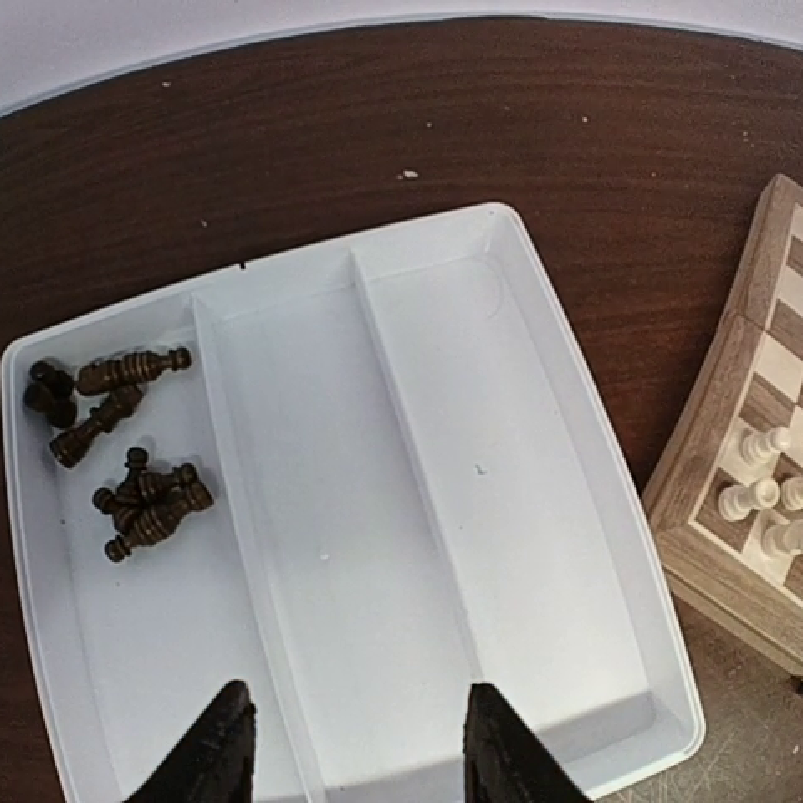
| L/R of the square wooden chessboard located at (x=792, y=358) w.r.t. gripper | right |
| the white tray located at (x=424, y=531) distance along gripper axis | 14 cm |
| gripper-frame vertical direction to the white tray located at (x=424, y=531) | down |
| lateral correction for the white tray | right |
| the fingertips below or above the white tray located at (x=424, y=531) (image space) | below |
